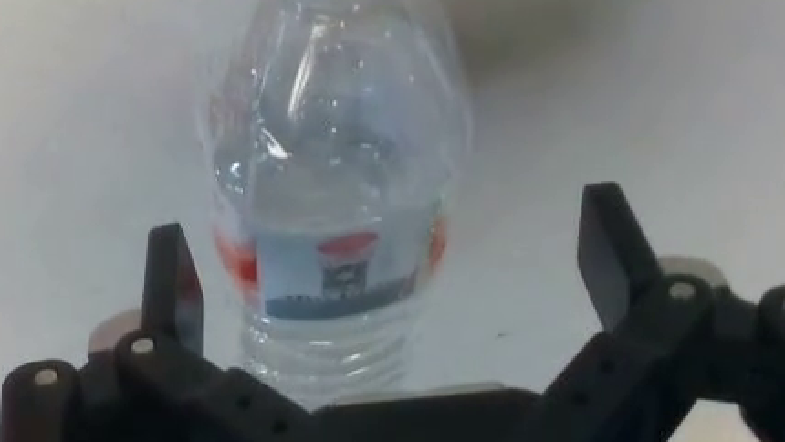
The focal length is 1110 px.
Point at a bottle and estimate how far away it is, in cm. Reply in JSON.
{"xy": [336, 156], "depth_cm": 23.6}
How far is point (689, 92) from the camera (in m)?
0.314
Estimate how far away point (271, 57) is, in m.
0.223
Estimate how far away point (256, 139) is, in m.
0.235
